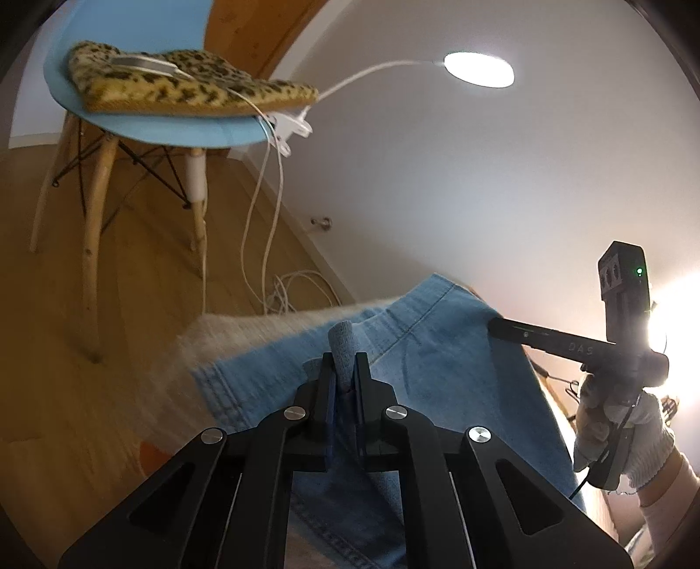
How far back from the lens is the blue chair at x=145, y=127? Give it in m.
The blue chair at x=145, y=127 sits about 0.163 meters away.
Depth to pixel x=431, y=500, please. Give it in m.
It's roughly 0.044 meters from the lens.
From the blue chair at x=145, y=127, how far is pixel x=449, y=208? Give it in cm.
Close to 67.3 centimeters.
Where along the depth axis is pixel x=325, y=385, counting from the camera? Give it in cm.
Close to 9.6 centimeters.
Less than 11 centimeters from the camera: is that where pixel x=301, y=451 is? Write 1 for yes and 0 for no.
1
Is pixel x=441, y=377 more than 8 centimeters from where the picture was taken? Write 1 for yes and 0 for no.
1
